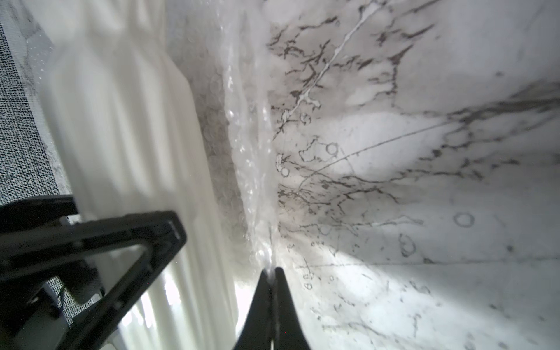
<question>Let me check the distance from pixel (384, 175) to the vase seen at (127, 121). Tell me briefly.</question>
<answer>Close to 4.2in.</answer>
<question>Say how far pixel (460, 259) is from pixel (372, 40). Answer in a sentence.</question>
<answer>I'd say 3.4in.</answer>
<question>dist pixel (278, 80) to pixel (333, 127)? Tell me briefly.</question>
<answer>Looks like 1.4in.</answer>
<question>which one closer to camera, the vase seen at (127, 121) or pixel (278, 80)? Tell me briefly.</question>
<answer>The vase seen at (127, 121), by the look of it.</answer>
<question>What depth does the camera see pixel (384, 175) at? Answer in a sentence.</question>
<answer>I'd estimate 3.3in.</answer>
